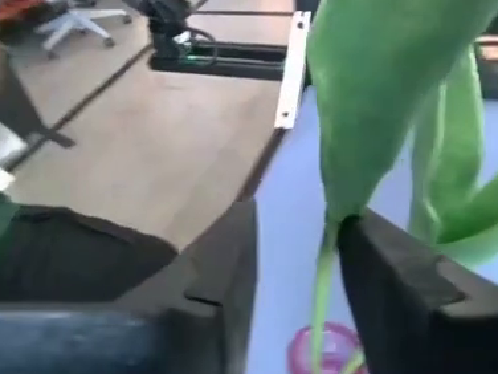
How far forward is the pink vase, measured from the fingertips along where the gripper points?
2.6 in in the pointing direction.
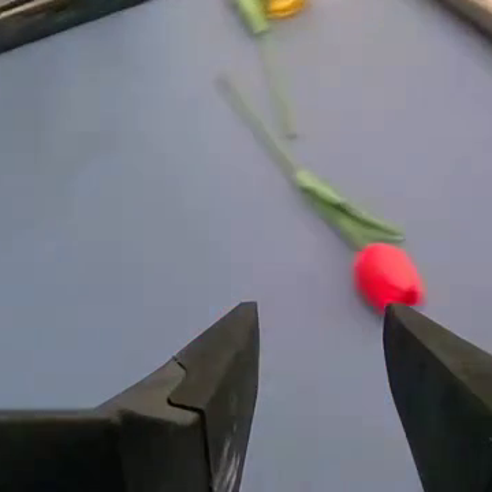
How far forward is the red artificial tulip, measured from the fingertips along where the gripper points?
5.9 in in the pointing direction.
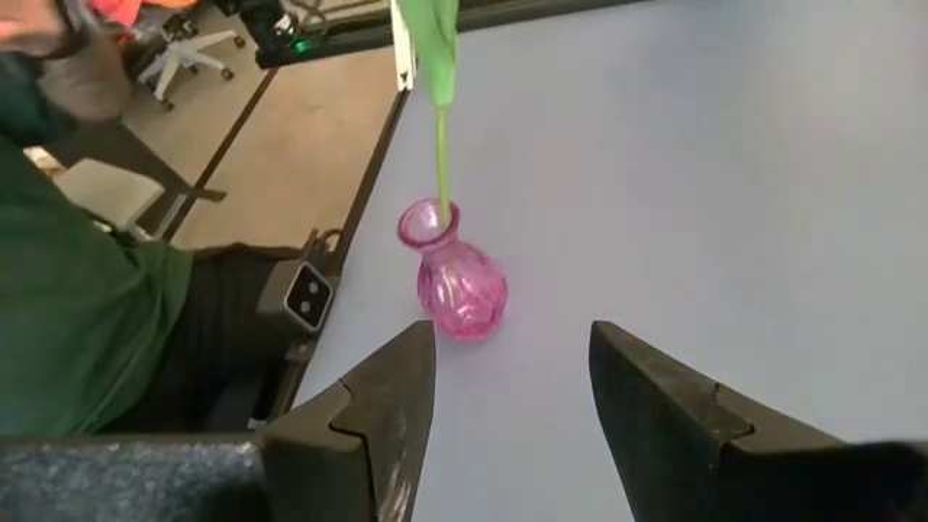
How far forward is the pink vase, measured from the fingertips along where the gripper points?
7.0 in in the pointing direction.
